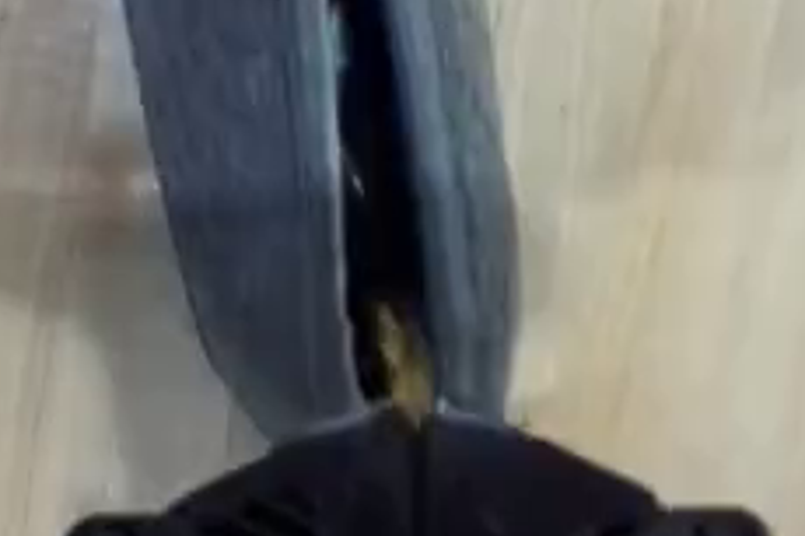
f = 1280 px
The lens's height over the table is 13 in.
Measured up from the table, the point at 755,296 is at 0 in.
